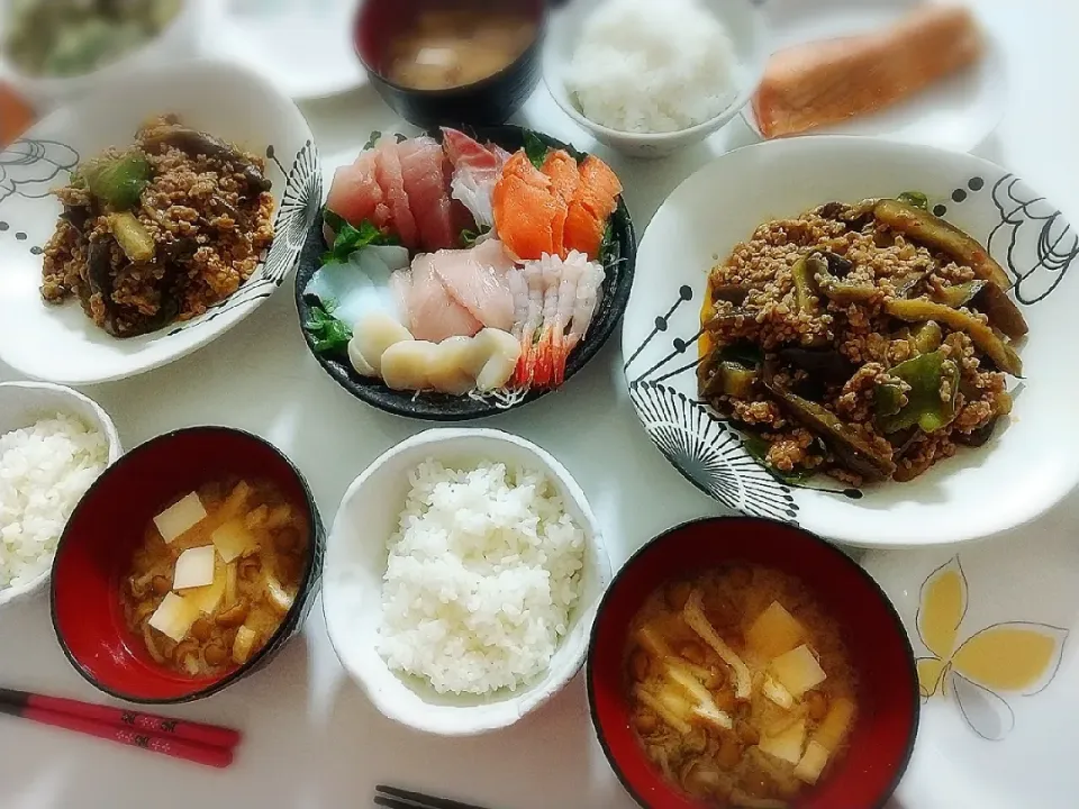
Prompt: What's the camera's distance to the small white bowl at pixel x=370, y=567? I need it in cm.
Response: approx. 51.2 centimetres

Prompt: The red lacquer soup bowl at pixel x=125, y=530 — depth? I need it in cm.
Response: approx. 53.3 centimetres

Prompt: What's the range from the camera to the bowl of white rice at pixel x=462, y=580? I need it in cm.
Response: approx. 49.1 centimetres

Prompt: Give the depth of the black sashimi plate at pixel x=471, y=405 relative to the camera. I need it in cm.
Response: approx. 53.5 centimetres

